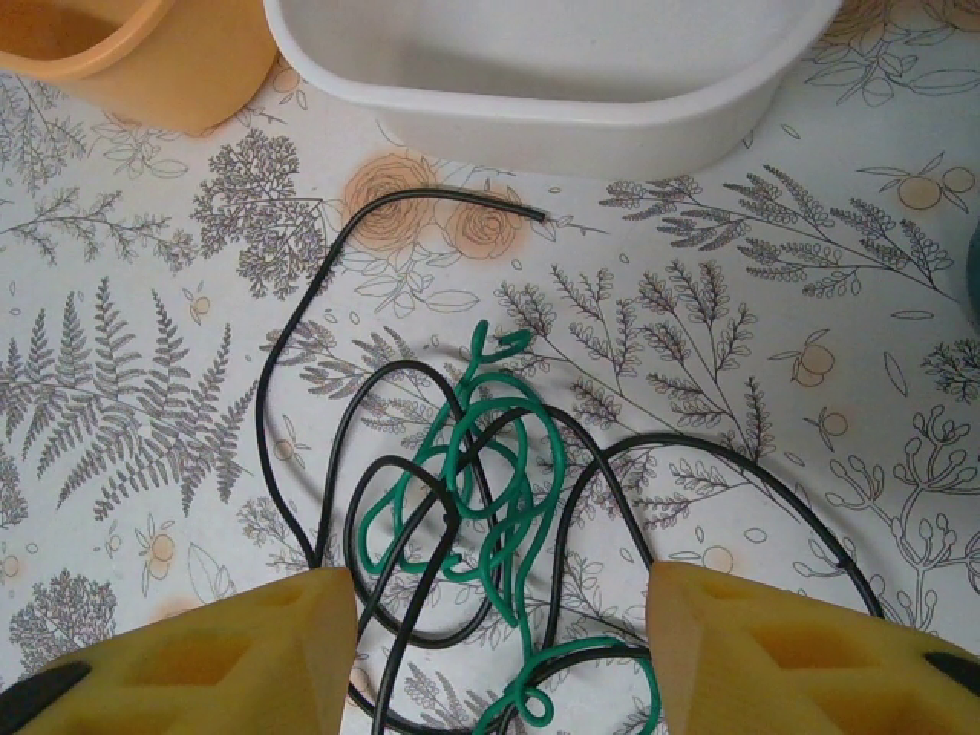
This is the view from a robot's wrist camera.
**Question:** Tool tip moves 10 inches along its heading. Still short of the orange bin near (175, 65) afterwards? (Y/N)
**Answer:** N

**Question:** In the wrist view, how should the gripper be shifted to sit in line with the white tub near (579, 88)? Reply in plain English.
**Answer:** The alignment correction needed for the white tub near (579, 88) in the end effector's frame is 1.2 inches to the right and 2.8 inches up.

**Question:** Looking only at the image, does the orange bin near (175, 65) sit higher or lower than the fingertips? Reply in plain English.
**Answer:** In the image, the orange bin near (175, 65) appears higher than the fingertips.

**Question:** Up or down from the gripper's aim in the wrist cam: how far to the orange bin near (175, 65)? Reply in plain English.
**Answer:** Measured in the wrist cam image, the orange bin near (175, 65)'s vertical distance from the end effector's aim line is 3.2 inches up.

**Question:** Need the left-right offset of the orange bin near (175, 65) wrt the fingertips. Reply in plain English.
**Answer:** With respect to the gripper tips, the lateral displacement of the orange bin near (175, 65) is 4.5 inches to the left.

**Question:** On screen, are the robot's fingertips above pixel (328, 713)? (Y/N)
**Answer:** Y.

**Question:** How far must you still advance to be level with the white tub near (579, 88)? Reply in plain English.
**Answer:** Along the gripper's pointing direction, the white tub near (579, 88) lies ahead of the fingertips by 6.5 inches.

